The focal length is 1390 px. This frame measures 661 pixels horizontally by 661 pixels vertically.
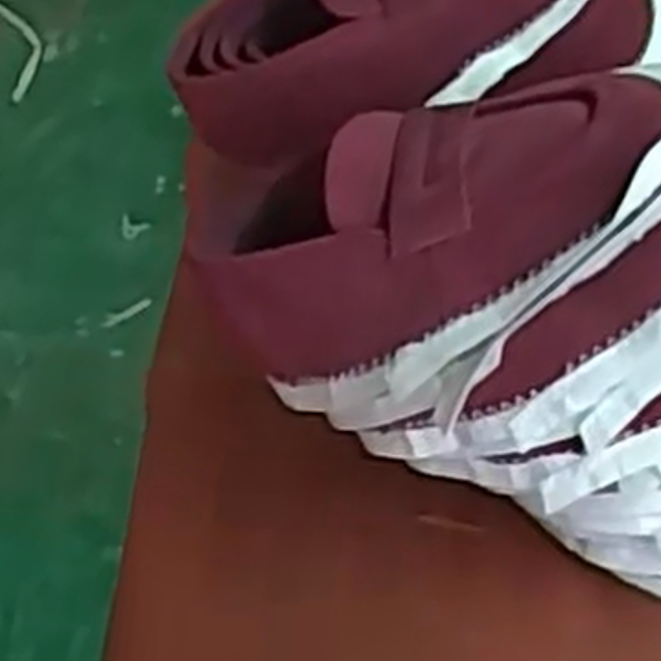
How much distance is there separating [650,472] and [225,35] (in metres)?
0.344

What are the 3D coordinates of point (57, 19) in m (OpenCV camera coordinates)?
(-0.445, -0.510, 2.344)

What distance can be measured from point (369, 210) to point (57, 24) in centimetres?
186.2

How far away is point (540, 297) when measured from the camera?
1.749ft

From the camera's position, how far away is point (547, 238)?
535mm

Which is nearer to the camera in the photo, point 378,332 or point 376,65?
point 378,332

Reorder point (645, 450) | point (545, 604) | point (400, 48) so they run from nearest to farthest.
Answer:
point (645, 450), point (545, 604), point (400, 48)

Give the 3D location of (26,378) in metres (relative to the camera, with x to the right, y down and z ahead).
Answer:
(-0.393, 0.063, 1.835)

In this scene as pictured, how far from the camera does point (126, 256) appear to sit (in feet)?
6.314

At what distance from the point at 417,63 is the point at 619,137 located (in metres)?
0.165

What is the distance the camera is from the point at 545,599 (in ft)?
2.004

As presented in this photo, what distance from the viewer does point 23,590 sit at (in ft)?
5.269

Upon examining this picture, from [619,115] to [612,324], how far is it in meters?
0.085

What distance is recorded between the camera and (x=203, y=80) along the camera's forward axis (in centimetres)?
72.4

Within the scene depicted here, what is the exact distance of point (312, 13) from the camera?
70.9 cm

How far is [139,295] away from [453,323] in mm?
1341

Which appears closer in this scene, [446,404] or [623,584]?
[446,404]

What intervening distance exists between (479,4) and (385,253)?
18.6 centimetres

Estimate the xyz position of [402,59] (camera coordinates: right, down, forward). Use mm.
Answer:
(35, -132, 683)

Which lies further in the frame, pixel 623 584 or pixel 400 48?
pixel 400 48

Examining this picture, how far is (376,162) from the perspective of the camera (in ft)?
1.958

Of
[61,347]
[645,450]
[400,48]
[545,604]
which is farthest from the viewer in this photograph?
[61,347]

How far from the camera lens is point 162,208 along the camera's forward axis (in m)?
1.946
